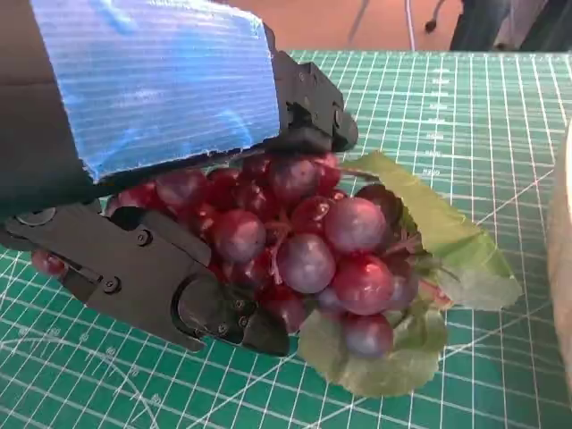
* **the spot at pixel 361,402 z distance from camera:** 12.3 centimeters
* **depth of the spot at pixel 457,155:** 19.5 centimeters
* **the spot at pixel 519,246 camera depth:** 15.4 centimeters
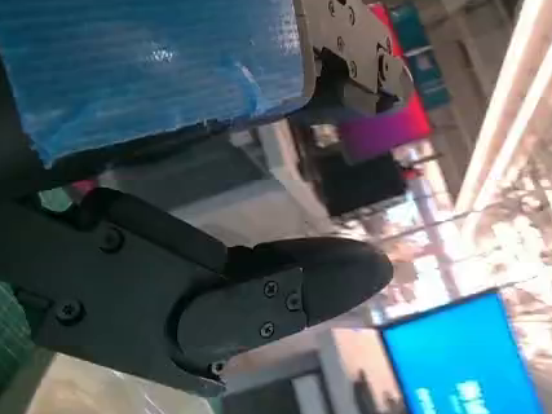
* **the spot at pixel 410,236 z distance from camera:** 553.2 centimeters
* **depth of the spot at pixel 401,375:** 141.0 centimeters
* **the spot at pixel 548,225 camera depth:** 527.2 centimeters
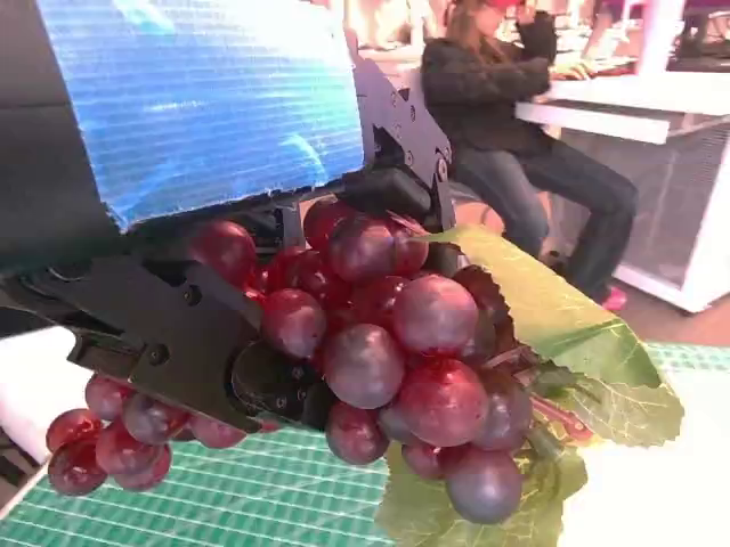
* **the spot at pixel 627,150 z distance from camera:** 160.2 centimeters
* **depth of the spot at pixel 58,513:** 25.2 centimeters
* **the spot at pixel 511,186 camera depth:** 132.6 centimeters
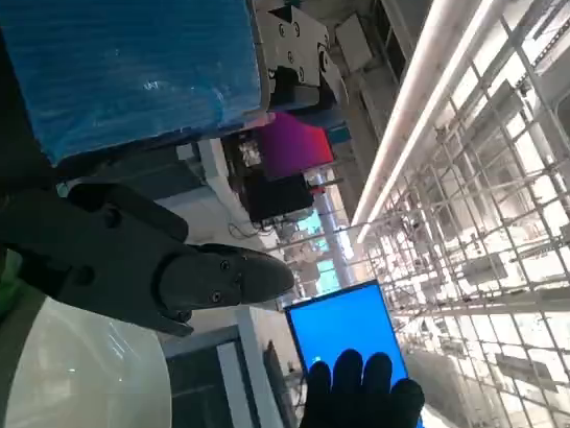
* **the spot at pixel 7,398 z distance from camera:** 22.4 centimeters
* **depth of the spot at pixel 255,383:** 132.2 centimeters
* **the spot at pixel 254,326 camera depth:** 138.3 centimeters
